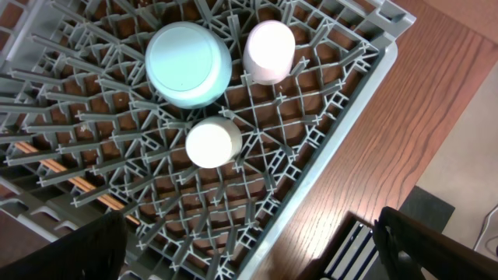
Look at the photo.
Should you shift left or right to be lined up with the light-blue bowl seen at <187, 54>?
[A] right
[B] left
[B] left
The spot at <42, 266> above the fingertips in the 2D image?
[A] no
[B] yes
[A] no
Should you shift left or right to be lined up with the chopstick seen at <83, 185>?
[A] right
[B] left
[B] left
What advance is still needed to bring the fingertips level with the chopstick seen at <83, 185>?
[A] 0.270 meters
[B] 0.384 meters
[A] 0.270 meters
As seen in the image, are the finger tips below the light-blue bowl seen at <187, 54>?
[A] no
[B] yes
[B] yes
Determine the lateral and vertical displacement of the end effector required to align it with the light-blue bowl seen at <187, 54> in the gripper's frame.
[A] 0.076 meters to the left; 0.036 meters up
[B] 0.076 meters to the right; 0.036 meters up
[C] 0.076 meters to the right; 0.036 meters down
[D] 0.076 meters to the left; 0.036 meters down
[A] 0.076 meters to the left; 0.036 meters up
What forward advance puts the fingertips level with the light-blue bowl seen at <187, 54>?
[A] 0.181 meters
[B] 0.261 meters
[B] 0.261 meters
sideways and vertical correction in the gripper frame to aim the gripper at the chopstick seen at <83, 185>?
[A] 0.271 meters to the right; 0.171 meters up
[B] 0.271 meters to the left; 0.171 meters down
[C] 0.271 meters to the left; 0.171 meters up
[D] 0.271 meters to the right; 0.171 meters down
[B] 0.271 meters to the left; 0.171 meters down
